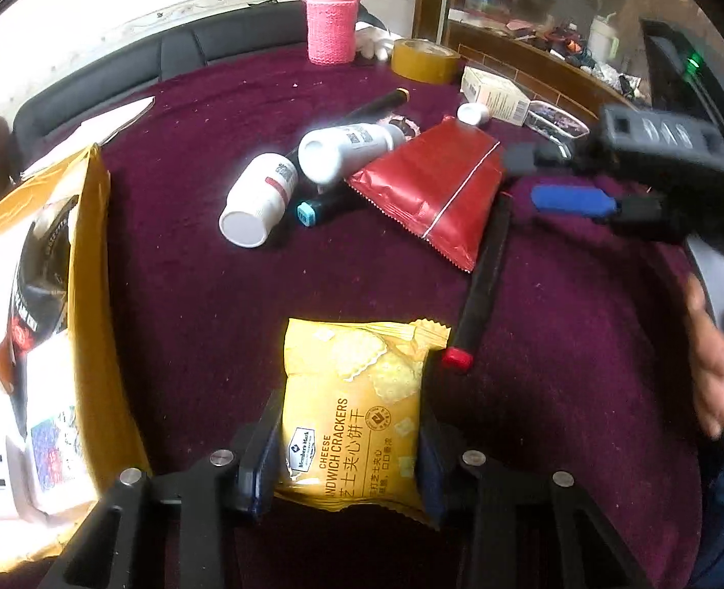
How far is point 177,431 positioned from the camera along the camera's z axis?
0.108 m

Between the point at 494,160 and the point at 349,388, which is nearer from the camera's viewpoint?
the point at 349,388

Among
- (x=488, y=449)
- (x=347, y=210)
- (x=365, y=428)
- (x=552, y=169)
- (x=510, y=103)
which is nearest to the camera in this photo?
(x=365, y=428)

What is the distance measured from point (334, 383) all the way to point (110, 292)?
152mm

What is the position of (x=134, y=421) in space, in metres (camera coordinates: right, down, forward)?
(-0.103, 0.056, 0.107)

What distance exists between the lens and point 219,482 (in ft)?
0.204

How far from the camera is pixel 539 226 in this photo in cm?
20.5

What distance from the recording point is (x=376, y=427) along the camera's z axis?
0.306ft

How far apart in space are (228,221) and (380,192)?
0.268ft

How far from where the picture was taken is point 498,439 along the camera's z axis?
11.8cm

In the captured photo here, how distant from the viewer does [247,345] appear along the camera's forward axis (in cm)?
13.5

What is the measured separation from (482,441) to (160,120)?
1.471ft

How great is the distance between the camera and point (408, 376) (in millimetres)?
106

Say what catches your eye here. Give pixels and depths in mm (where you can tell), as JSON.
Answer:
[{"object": "yellow cardboard box", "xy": [92, 300], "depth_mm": 113}, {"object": "red bag", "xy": [430, 187], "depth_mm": 160}, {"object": "yellow cheese cracker packet", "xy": [354, 412], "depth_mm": 96}, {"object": "yellow tape roll", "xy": [423, 58], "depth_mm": 358}, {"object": "maroon table", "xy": [241, 300], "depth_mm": 149}, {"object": "pink knitted flask", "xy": [331, 23]}]

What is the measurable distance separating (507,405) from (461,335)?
0.132ft

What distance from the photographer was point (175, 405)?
0.377ft

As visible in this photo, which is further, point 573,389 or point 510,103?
point 510,103

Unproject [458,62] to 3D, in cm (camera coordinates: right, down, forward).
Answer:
(15.3, -35.9, 37.3)
